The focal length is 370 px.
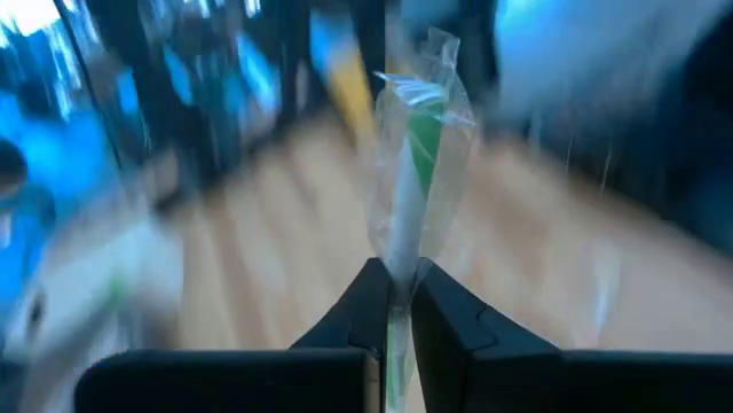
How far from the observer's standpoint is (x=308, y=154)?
591mm

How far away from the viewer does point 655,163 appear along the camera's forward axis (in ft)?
1.19

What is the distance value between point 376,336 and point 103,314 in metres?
0.50

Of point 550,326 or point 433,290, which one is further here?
point 550,326

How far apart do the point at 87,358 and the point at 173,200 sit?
309mm

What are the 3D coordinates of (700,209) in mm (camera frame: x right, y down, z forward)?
(287, -1, 318)

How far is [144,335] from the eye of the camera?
1.344 ft

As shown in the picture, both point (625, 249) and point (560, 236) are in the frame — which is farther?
point (560, 236)

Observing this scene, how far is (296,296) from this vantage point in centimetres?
42.4

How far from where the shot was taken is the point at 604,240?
33.3cm

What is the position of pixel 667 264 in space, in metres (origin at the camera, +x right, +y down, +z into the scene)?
(0.245, 0.045, 0.301)

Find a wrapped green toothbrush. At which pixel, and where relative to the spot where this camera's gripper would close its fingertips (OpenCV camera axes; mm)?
[415,182], offset (0, -25, -26)

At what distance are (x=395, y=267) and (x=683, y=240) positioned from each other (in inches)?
13.22

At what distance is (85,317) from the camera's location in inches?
17.58

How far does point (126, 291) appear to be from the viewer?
45.4 cm

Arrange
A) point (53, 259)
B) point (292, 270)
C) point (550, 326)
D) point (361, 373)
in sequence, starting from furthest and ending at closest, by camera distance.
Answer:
point (53, 259) > point (292, 270) > point (550, 326) > point (361, 373)

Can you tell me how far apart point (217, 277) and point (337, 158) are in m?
0.23

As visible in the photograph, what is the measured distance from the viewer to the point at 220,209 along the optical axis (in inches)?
23.11
